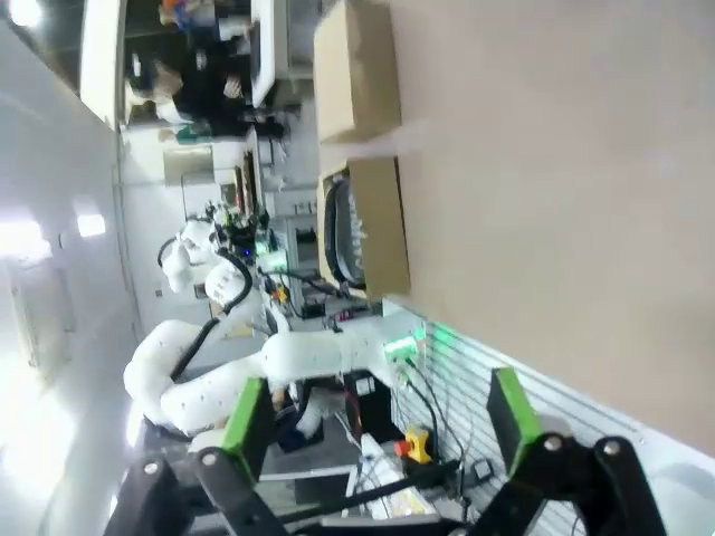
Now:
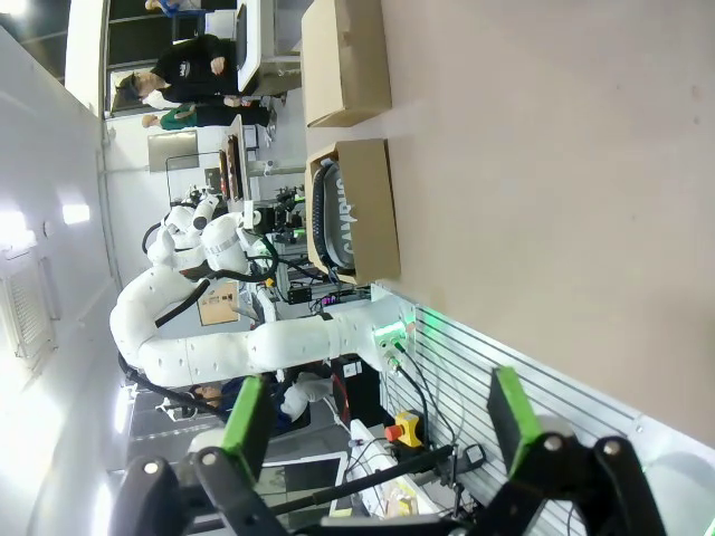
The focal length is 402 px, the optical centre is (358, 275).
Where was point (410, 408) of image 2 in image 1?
[420, 423]
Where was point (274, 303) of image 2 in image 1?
[288, 318]
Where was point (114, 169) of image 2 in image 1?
[129, 182]
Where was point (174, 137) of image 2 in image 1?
[190, 153]
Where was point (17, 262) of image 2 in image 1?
[32, 273]
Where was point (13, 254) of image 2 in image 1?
[29, 264]
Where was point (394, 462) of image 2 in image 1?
[403, 477]
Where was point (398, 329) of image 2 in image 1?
[409, 345]
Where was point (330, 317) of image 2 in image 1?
[341, 330]
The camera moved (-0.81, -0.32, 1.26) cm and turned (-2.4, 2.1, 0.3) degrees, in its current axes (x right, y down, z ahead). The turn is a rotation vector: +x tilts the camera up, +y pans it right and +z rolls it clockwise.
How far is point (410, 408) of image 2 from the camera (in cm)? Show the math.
Match in image 1: (420, 423)
Lens distortion: too large to triangulate
Depth by eye ≈ 104.2 cm
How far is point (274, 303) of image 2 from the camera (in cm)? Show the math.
Match in image 1: (288, 318)
Lens distortion: small
Corrected for the turn = (288, 318) rotated by (2.4, -2.1, -0.3) degrees = (273, 302)
Disparity in x = 273 - 274 = -1 px, too small to triangulate
Depth by eye ≈ 248.3 cm
